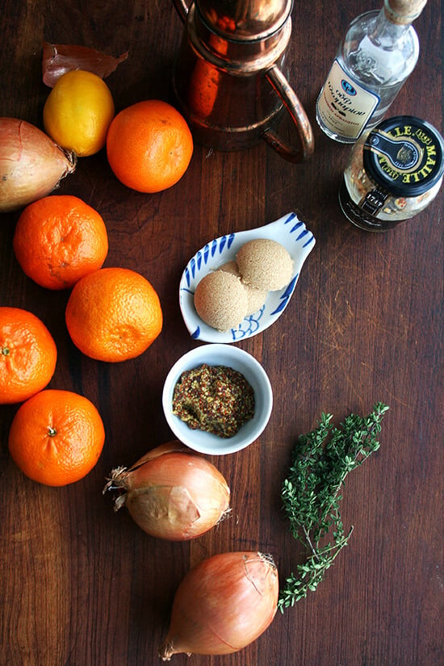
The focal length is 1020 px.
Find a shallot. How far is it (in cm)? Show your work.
Location: (171, 492)
Edge pixels: (108, 481), (228, 504)
Size in the image = √((228 − 108)² + (504 − 481)²) = 122 px
Physical size ≈ 8.5 cm
Depth = focal length × physical size / size in the image = 1020 × 8.5 / 122 = 71.1 cm
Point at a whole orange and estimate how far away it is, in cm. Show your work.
Location: (56, 437)
Edge pixels: (26, 475), (87, 399)
Size in the image = √((87 − 26)² + (475 − 399)²) = 97 px
Physical size ≈ 6.8 cm
Depth = focal length × physical size / size in the image = 1020 × 6.8 / 97 = 71.5 cm
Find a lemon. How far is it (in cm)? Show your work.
Location: (79, 112)
Edge pixels: (78, 156), (80, 69)
Size in the image = √((80 − 78)² + (156 − 69)²) = 87 px
Physical size ≈ 6.2 cm
Depth = focal length × physical size / size in the image = 1020 × 6.2 / 87 = 72.7 cm
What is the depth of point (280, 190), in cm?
78.0
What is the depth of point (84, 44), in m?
0.78
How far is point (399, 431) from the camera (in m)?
0.77
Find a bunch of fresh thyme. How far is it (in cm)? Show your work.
Location: (323, 494)
Edge pixels: (282, 610), (347, 416)
Size in the image = √((347 − 282)² + (610 − 416)²) = 205 px
Physical size ≈ 15.0 cm
Depth = focal length × physical size / size in the image = 1020 × 15.0 / 205 = 74.6 cm
